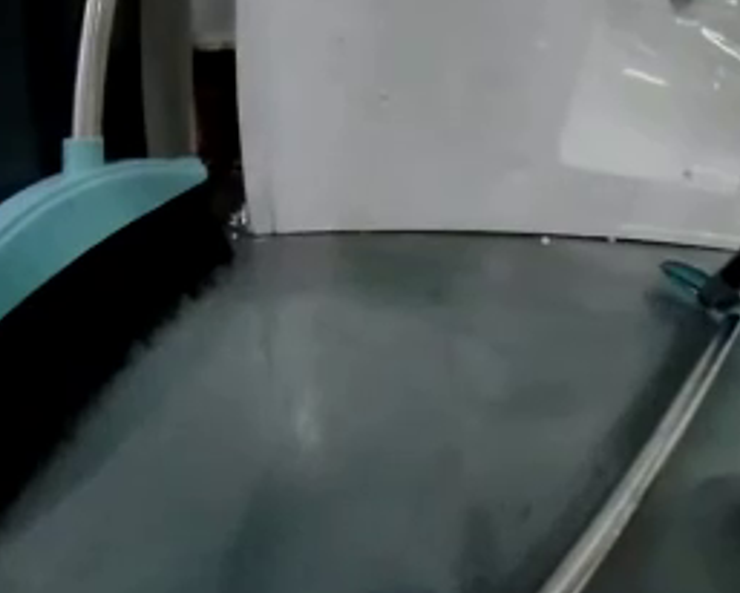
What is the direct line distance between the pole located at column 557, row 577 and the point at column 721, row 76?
51.2 centimeters
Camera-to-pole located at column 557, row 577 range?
15.9 centimeters
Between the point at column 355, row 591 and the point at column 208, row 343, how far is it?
19.0 centimeters
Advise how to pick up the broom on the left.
Grip it firmly by its pole and keep clear of the bristles.
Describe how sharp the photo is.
The photo is soft and somewhat blurry, with little fine detail.
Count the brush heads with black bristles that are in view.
Just one
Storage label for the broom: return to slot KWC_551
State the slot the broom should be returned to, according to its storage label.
Slot KWC_551
